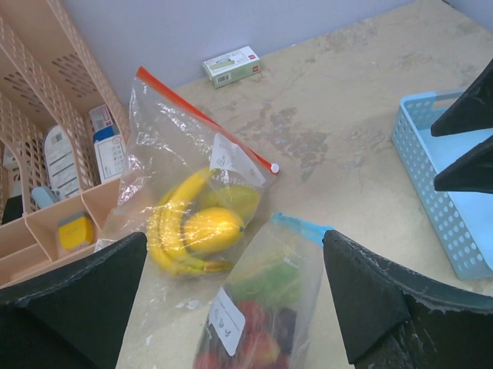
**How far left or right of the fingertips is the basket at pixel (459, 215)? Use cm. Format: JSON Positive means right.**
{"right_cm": 28.0}

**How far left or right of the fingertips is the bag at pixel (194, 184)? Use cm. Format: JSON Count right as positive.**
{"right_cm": -6.2}

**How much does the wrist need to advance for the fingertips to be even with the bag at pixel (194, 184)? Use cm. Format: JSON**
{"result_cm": 18.2}

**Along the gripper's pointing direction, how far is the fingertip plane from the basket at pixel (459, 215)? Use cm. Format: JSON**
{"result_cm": 14.8}

